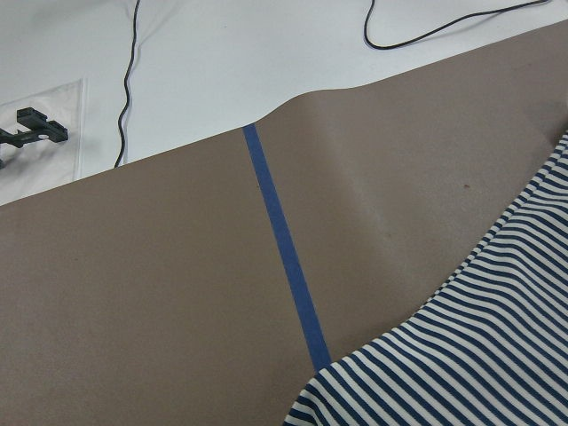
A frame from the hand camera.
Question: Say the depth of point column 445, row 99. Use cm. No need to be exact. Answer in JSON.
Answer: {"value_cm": 31}

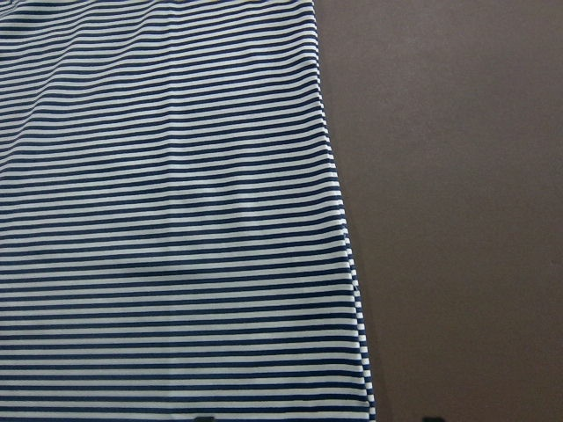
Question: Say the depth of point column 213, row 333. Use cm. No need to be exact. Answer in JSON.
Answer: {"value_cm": 25}

